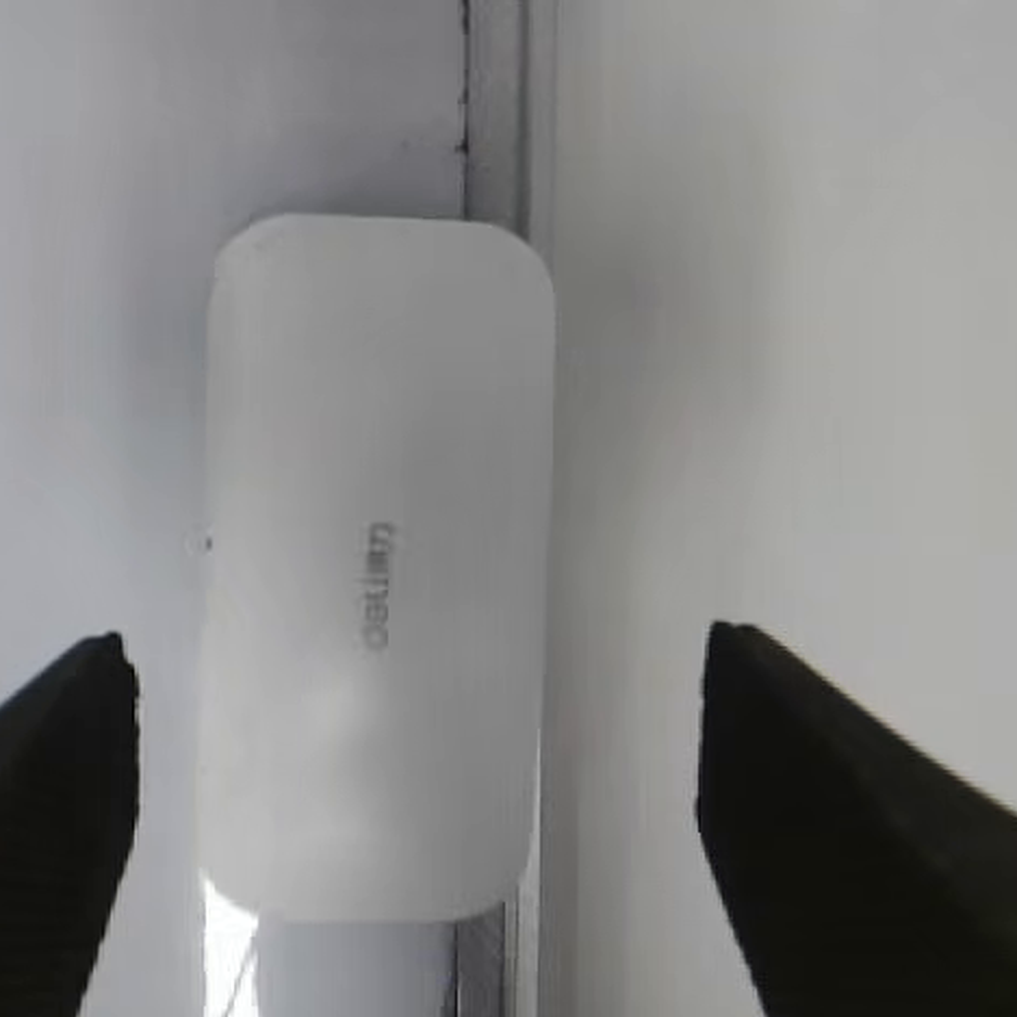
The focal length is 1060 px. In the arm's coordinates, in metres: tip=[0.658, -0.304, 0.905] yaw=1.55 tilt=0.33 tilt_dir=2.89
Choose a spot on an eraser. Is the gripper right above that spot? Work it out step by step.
Eraser: at (376, 595)
Where the gripper would land: (377, 575)
Offset right in the image ≈ 0.000 m
Offset up in the image ≈ -0.004 m
Image right, in the arm's axes = (cos(yaw), sin(yaw)) = (cos(1.55), sin(1.55)) = (0.021, 1.000)
Image up, in the arm's axes = (-sin(yaw), cos(yaw)) = (-1.000, 0.021)
Move = offset right · image right + offset up · image up = 0.000 · (0.021, 1.000) + (-0.004) · (-1.000, 0.021) = (0.004, 0.000) m
New position = tip + move = (0.658, -0.304) + (0.004, 0.000) = (0.662, -0.304) m
Distance to move = √(0.004² + 0.000²) = 0.004 m
Lined up (within 0.02 m)? 0.004 < 0.02, so yes
